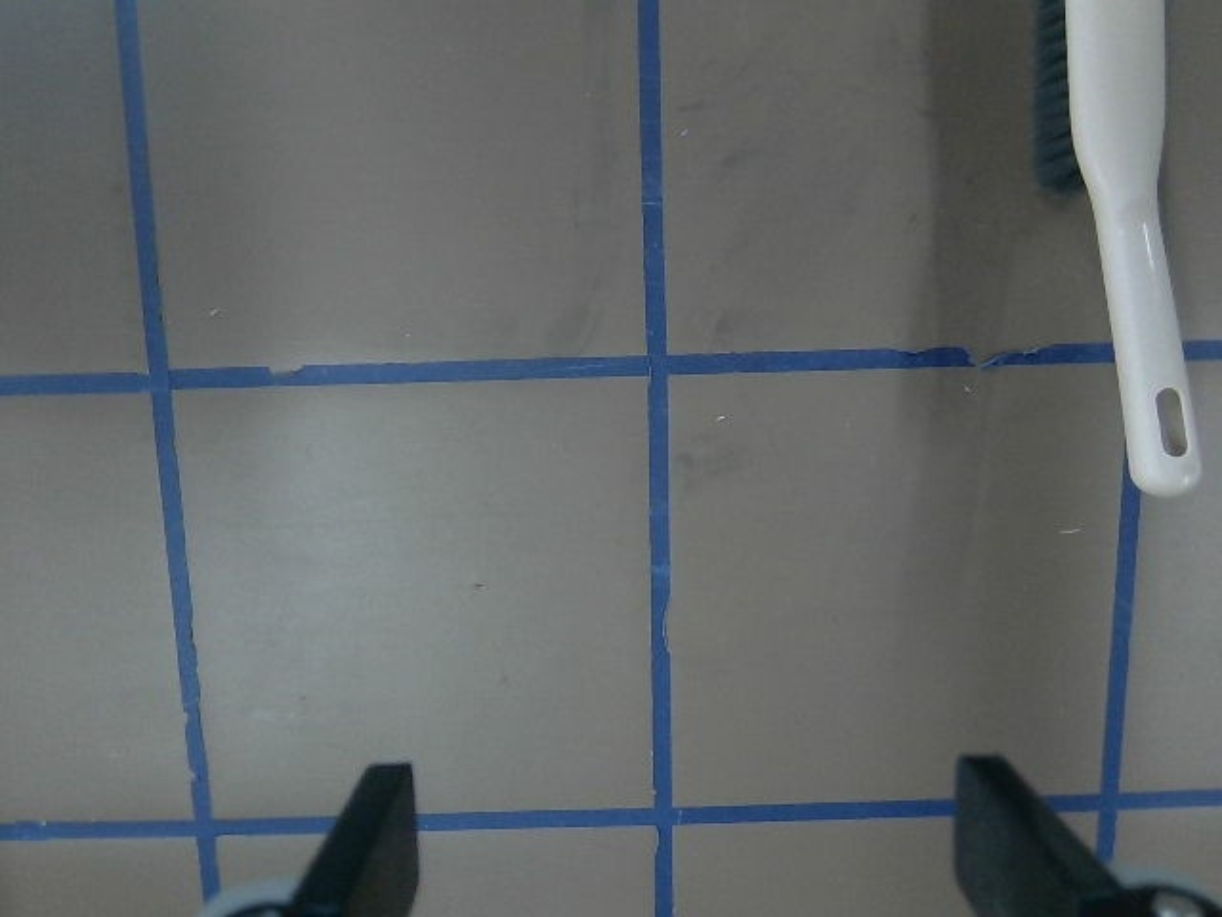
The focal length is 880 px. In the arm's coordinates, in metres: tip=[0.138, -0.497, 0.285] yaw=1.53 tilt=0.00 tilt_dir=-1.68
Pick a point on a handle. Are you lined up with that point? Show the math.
Handle: pixel (1156, 400)
Going straight down, the gripper lands at: (643, 520)
Error right in the image: about 0.209 m
Error up in the image: about 0.060 m
Image right, in the arm's axes = (cos(yaw), sin(yaw)) = (cos(1.53), sin(1.53)) = (0.041, 0.999)
Image up, in the arm's axes = (-sin(yaw), cos(yaw)) = (-0.999, 0.041)
Move = error right * image right + error up * image up = 0.209 * (0.041, 0.999) + 0.060 * (-0.999, 0.041) = (-0.051, 0.211) m
Goal = tip + move = (0.138, -0.497) + (-0.051, 0.211) = (0.087, -0.286) m
Length of the move = sqrt((-0.051)^2 + 0.211^2) = 0.217 m
Lined up (within 0.02 m)? 0.217 >= 0.02, so no
